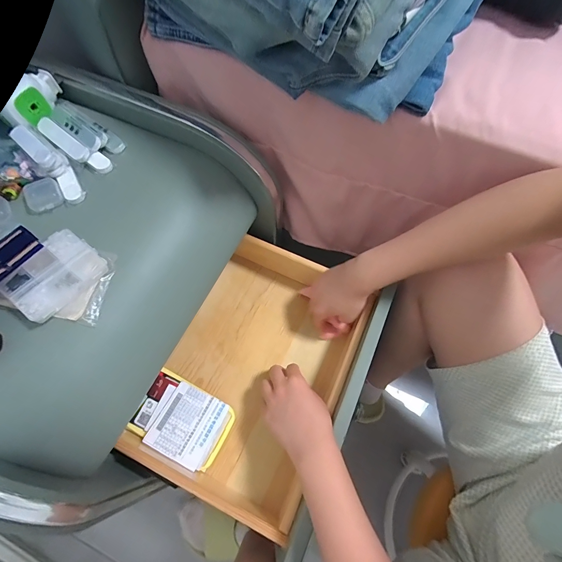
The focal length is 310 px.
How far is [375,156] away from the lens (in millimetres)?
384

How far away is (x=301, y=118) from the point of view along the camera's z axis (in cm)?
37.5

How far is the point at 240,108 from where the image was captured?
405 mm

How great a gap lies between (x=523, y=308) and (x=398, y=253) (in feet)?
0.575

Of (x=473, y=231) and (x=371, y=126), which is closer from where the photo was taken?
(x=473, y=231)

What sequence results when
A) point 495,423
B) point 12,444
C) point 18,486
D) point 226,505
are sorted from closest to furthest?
point 18,486 → point 12,444 → point 226,505 → point 495,423

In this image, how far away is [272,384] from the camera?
0.410 m

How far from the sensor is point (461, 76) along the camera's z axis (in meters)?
0.338

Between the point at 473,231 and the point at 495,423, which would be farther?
the point at 495,423

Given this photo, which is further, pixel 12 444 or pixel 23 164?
pixel 23 164

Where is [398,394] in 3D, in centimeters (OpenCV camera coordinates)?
(46.3, 44.7, 123.8)

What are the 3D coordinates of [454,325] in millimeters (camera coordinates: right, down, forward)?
(228, 59, 414)

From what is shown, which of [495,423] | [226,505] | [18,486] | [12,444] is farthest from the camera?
[495,423]

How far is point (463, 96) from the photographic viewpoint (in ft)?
1.075

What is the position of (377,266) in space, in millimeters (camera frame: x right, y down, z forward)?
(114, -17, 370)

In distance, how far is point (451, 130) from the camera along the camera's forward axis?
32.6 centimetres

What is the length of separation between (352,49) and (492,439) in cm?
46.9

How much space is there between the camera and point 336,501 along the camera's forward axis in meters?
0.295

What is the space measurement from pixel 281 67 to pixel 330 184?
16.4 centimetres

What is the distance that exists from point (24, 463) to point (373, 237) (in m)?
0.496

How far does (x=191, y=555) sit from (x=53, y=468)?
47.0 centimetres

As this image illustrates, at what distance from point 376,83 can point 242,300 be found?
340 millimetres

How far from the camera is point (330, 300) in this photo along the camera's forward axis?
412 millimetres
